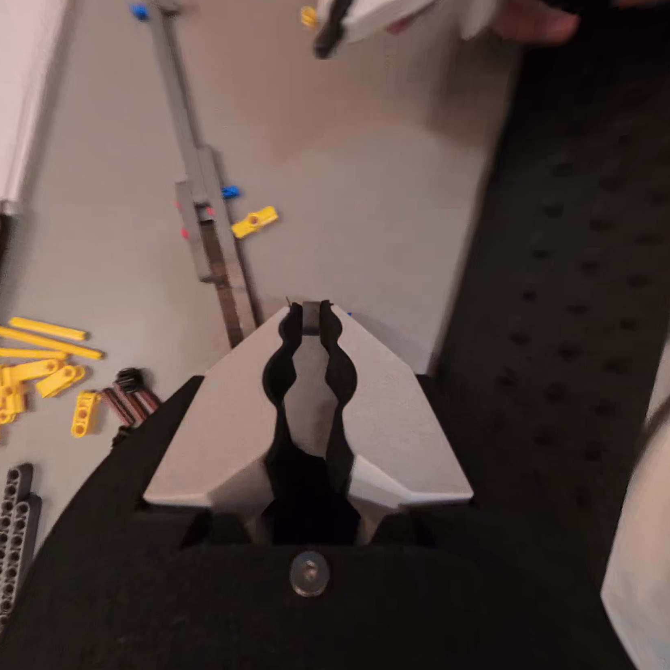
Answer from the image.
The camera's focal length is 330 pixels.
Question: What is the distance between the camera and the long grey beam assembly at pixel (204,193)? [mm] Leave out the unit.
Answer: 172

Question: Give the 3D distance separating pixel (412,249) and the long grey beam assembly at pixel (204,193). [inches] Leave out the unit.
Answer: 4.5

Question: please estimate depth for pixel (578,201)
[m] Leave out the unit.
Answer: 0.169

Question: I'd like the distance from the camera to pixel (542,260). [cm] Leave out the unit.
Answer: 16.5

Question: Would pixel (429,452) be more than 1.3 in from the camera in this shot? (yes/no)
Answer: yes

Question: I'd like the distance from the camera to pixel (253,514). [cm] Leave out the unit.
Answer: 6.9

